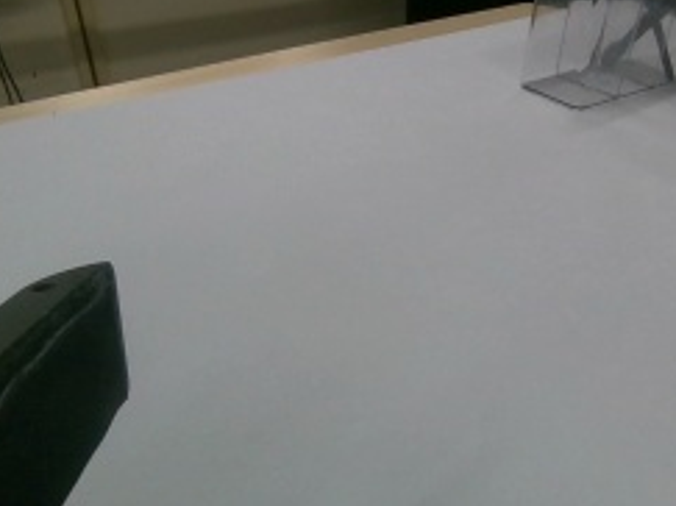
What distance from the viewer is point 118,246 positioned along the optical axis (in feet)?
0.949

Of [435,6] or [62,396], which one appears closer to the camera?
[62,396]

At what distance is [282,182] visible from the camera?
1.107ft

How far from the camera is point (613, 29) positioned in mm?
394

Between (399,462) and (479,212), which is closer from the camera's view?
(399,462)

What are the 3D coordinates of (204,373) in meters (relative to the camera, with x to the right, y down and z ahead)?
(-0.049, 0.045, 0.225)

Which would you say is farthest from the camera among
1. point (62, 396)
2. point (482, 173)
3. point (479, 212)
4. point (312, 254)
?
point (482, 173)

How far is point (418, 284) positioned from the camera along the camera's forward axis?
0.266 m

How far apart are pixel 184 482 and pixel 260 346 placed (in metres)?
0.061

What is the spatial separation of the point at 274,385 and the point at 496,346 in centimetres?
8.7

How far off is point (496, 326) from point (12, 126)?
13.07 inches

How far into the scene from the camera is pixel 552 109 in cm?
42.1

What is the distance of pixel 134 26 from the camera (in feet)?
4.832

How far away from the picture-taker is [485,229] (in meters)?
0.301

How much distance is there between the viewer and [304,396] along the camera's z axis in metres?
0.216

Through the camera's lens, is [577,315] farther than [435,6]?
No

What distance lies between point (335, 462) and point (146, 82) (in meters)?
0.429

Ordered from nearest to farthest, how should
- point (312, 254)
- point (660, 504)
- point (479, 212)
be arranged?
point (660, 504), point (312, 254), point (479, 212)

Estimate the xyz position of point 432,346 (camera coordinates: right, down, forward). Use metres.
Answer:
(0.037, 0.036, 0.236)

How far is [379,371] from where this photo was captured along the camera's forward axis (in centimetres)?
22.6

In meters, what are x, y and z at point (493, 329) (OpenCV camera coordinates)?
(0.063, 0.031, 0.244)

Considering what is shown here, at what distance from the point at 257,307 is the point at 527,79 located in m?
0.306

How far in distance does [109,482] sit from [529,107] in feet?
1.175
